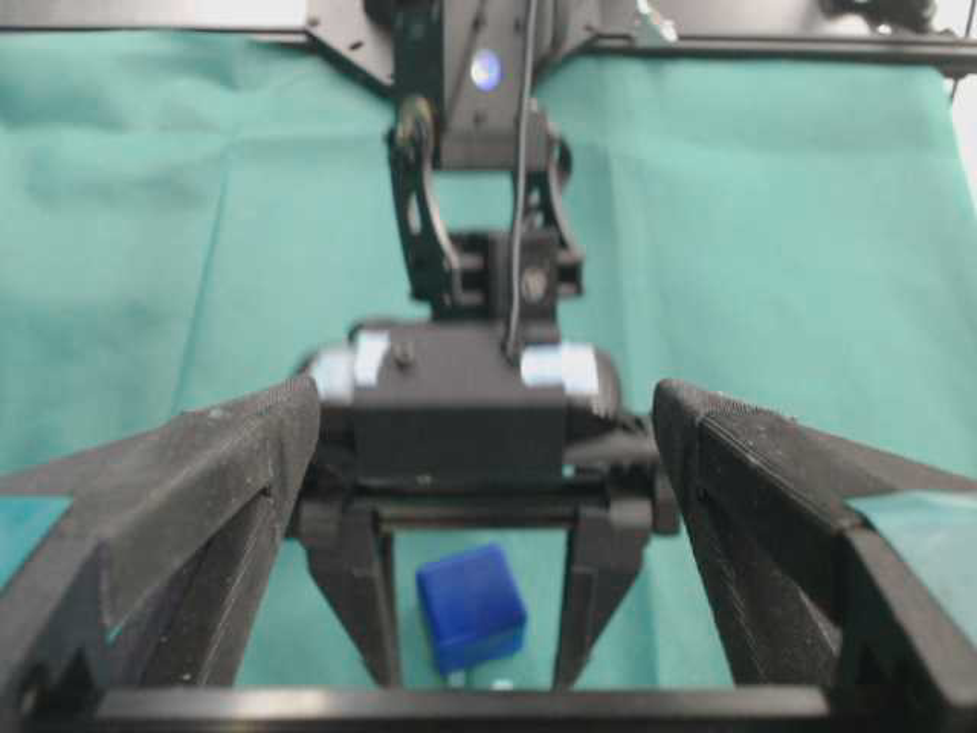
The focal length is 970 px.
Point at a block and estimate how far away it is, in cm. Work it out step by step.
Pixel: (470, 607)
Endpoints: (457, 553), (487, 660)
Apparent span = sqrt((487 - 457)^2 + (660 - 553)^2) = 111 px
True span ≈ 4.6 cm
Distance = focal length * true span / apparent span = 970 * 4.6 / 111 = 40.2 cm
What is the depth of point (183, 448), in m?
0.119
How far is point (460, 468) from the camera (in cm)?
25.1
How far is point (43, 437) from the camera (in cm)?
48.6
